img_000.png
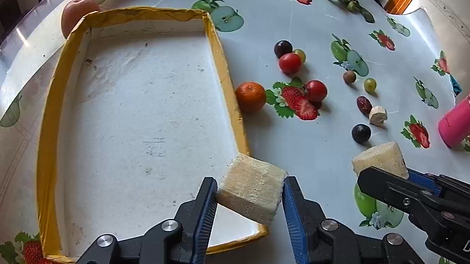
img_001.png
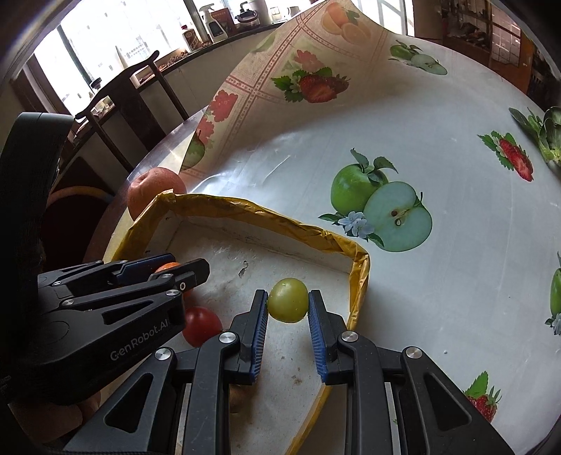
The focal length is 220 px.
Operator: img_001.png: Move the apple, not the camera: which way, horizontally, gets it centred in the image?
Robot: Left
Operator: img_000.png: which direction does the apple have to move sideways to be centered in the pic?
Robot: Right
